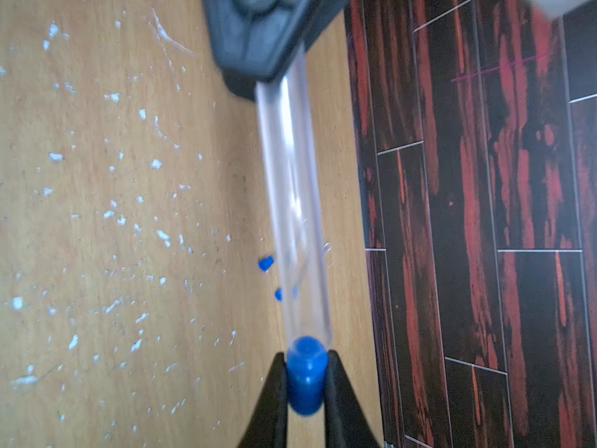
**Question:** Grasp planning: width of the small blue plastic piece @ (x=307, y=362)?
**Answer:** 1 cm.

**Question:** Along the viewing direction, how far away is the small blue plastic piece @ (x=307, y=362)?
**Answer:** 8 cm.

